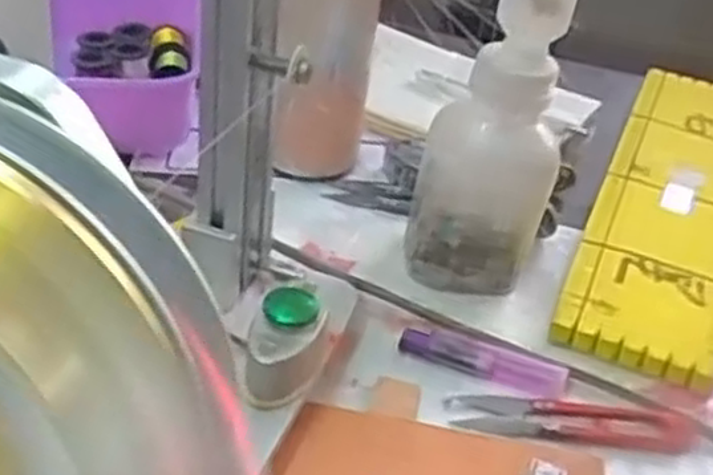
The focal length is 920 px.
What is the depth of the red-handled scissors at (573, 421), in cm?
41.6
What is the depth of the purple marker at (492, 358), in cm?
43.8
